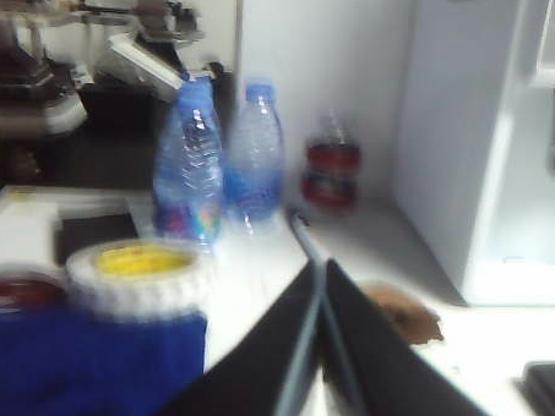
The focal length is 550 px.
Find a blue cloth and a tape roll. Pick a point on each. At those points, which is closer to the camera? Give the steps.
Blue cloth: at (53, 370), depth ≈ 34.0 cm
Tape roll: at (142, 279), depth ≈ 43.5 cm
Depths: 34.0 < 43.5
Closer to the camera: blue cloth
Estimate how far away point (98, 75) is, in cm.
275.2
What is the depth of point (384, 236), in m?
0.62
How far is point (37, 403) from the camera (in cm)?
31.1
